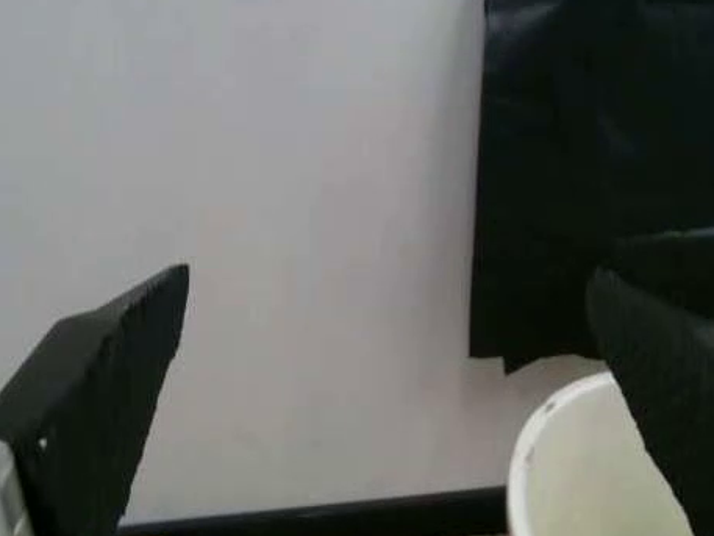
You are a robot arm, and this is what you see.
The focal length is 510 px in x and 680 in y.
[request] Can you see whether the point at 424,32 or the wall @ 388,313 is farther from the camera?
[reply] wall @ 388,313
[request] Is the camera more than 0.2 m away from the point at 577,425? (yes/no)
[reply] yes
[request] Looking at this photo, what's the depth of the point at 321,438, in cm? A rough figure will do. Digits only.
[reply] 58
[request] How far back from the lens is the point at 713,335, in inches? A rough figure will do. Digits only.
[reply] 3
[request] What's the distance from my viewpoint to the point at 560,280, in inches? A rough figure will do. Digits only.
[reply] 19
